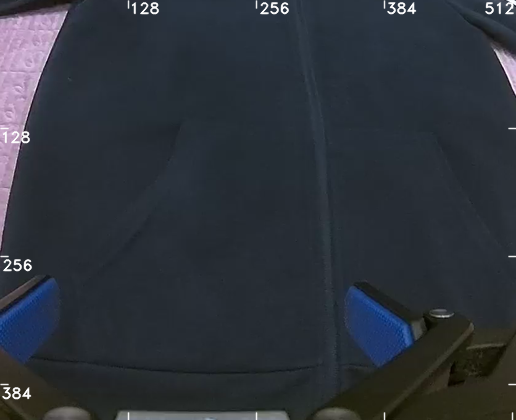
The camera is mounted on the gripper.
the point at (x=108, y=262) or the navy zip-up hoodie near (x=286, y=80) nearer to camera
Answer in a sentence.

That would be the point at (x=108, y=262).

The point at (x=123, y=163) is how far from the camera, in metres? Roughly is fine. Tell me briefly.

Somewhere near 0.36 m.

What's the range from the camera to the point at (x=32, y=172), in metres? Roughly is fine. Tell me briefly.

Roughly 0.34 m.

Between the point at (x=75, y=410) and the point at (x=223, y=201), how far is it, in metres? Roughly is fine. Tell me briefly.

Roughly 0.29 m in a straight line.

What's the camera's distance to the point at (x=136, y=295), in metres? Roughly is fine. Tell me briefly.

Maybe 0.31 m.

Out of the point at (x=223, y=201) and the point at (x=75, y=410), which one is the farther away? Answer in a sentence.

It would be the point at (x=223, y=201).

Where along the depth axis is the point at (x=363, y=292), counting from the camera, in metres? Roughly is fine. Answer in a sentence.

It's roughly 0.14 m from the lens.

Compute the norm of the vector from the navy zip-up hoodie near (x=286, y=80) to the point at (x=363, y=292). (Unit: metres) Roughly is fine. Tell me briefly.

Close to 0.32 m.

